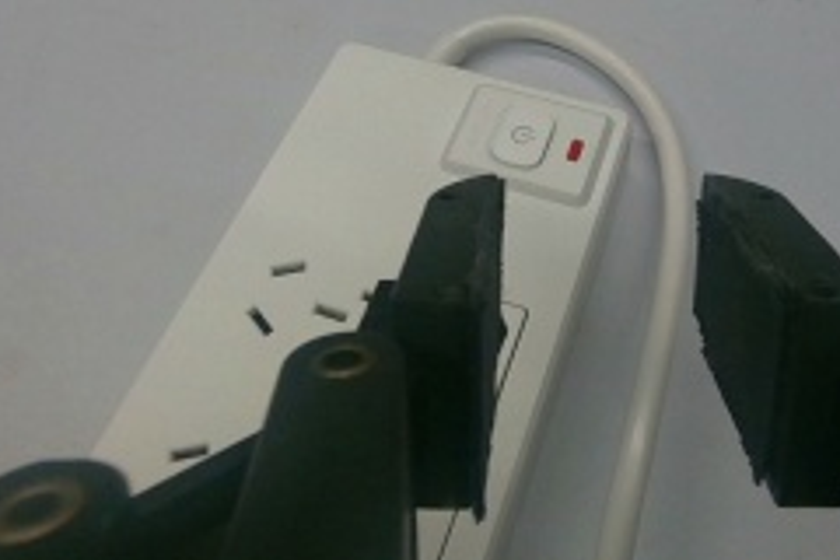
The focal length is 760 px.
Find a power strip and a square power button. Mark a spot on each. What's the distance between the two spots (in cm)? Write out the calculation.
Power strip: at (407, 124), depth: about 20.0 cm
Square power button: at (526, 138), depth: about 19.4 cm
Difference in the image plane: about 3.2 cm
Depth difference = 20.0 - 19.4 = 0.6 cm
Distance = sqrt(difference in the image plane^2 + depth difference^2) = sqrt(3.2^2 + 0.6^2) = 3.3 cm
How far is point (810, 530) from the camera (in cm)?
17.0
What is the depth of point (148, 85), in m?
0.239
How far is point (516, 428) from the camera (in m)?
0.160
